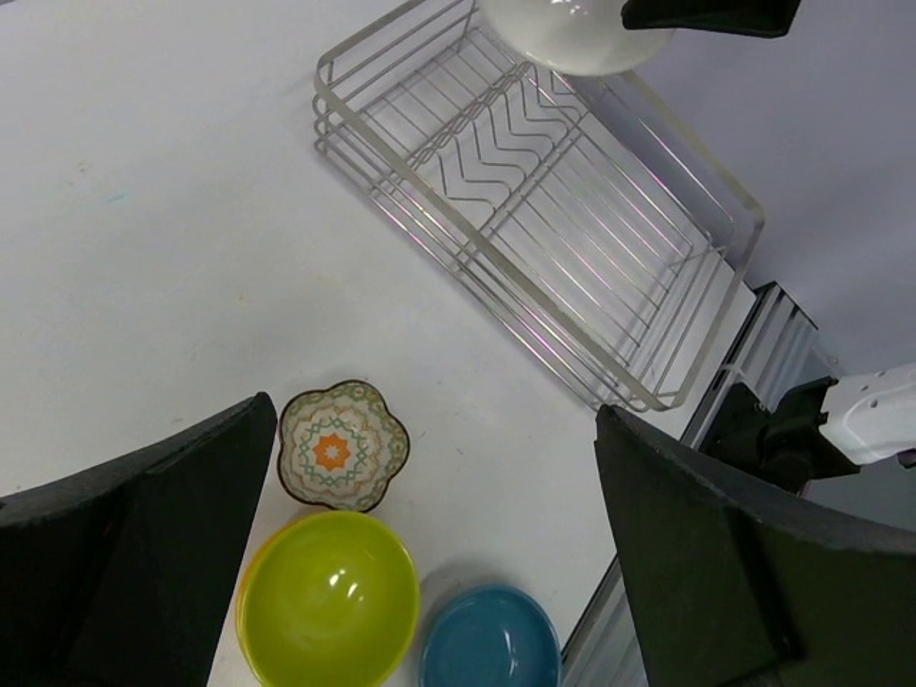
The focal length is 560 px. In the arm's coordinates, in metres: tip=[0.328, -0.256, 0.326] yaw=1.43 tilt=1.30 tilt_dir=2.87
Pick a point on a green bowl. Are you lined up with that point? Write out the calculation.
Green bowl: pixel (329, 593)
Where the gripper would land, going straight down: (274, 514)
Error right in the image ≈ 0.040 m
Error up in the image ≈ -0.053 m
Image right, in the arm's axes = (cos(yaw), sin(yaw)) = (cos(1.43), sin(1.43)) = (0.140, 0.990)
Image up, in the arm's axes = (-sin(yaw), cos(yaw)) = (-0.990, 0.140)
Move = error right × image right + error up × image up = 0.040 × (0.140, 0.990) + (-0.053) × (-0.990, 0.140) = (0.058, 0.032) m
Target = tip + move = (0.328, -0.256) + (0.058, 0.032) = (0.386, -0.224) m
Distance to move = √(0.058² + 0.032²) = 0.066 m
Lined up (within 0.02 m)? 0.066 ≥ 0.02, so no
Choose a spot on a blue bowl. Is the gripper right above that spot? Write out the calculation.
Blue bowl: pixel (491, 637)
Where the gripper would land, going straight down: (274, 514)
Error right in the image ≈ 0.180 m
Error up in the image ≈ -0.087 m
Image right, in the arm's axes = (cos(yaw), sin(yaw)) = (cos(1.43), sin(1.43)) = (0.140, 0.990)
Image up, in the arm's axes = (-sin(yaw), cos(yaw)) = (-0.990, 0.140)
Move = error right × image right + error up × image up = 0.180 × (0.140, 0.990) + (-0.087) × (-0.990, 0.140) = (0.111, 0.166) m
Target = tip + move = (0.328, -0.256) + (0.111, 0.166) = (0.439, -0.090) m
Distance to move = √(0.111² + 0.166²) = 0.200 m
Lined up (within 0.02 m)? 0.200 ≥ 0.02, so no
